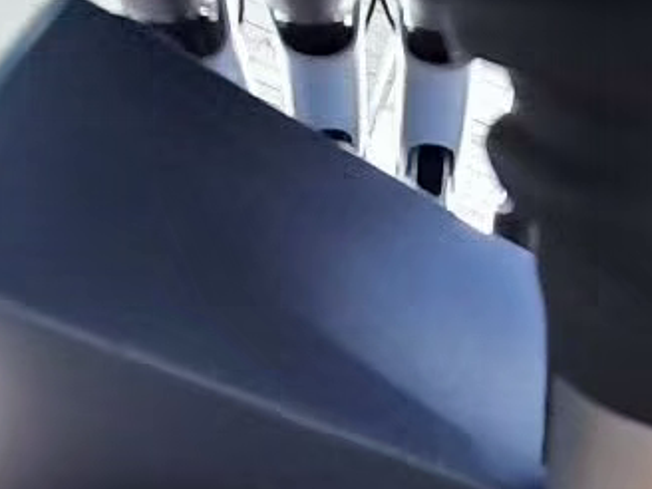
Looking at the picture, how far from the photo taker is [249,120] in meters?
0.103

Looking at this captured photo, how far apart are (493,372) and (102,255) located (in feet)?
0.203

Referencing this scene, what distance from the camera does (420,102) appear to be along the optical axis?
15.7 cm

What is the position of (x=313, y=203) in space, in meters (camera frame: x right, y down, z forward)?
(-0.002, -0.007, 0.099)

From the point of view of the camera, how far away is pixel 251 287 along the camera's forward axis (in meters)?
0.089

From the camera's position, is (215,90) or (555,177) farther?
(215,90)

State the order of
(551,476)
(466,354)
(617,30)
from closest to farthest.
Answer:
(617,30), (551,476), (466,354)

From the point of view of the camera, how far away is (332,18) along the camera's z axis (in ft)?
0.408

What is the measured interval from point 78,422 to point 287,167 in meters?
0.051

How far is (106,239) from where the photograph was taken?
8.6cm

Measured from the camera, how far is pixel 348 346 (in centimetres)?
9.2

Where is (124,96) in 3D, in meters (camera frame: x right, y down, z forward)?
(-0.029, -0.021, 0.097)

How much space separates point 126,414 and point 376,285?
42 mm

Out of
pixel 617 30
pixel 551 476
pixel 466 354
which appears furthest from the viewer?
pixel 466 354

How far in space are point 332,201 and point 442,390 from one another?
1.41 inches

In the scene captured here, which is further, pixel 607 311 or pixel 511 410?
pixel 511 410

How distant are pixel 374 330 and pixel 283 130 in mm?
37

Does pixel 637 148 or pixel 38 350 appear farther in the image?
pixel 38 350

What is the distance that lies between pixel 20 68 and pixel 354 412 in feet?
0.222

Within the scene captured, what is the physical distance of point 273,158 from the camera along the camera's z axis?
0.101 meters

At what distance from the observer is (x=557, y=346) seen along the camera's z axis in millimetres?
65

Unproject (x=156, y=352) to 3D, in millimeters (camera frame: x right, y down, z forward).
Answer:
(-21, 14, 80)

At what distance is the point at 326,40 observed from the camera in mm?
134
